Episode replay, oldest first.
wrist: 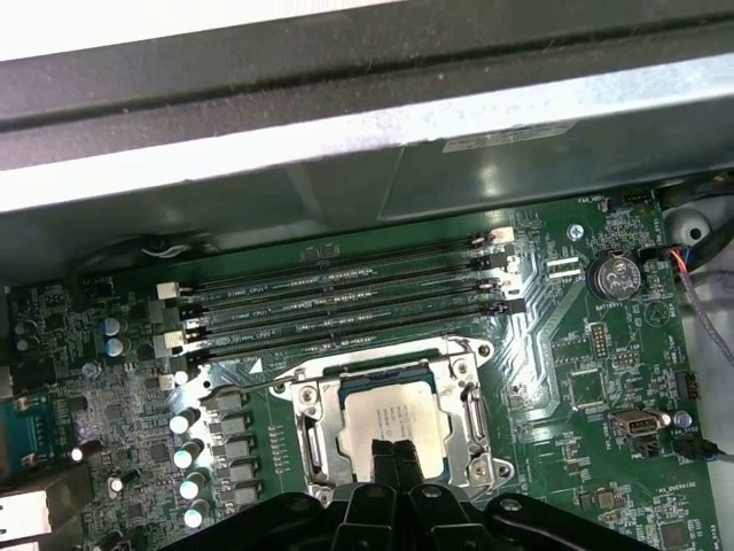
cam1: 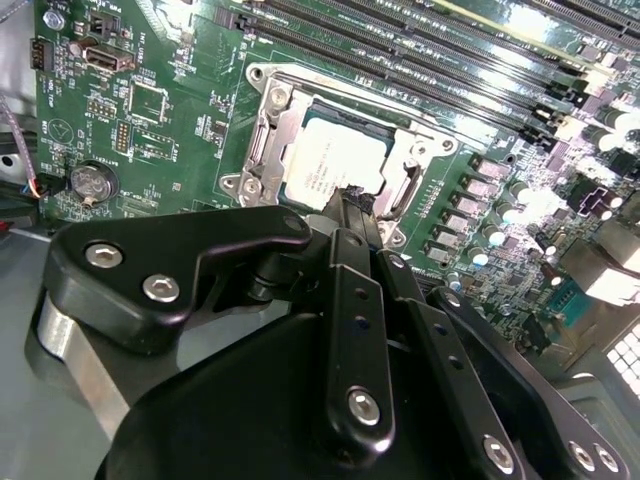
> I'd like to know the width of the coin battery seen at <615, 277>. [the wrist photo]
About 2.4 cm.
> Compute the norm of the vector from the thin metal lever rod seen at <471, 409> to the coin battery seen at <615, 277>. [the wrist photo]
About 8.9 cm, straight-line.
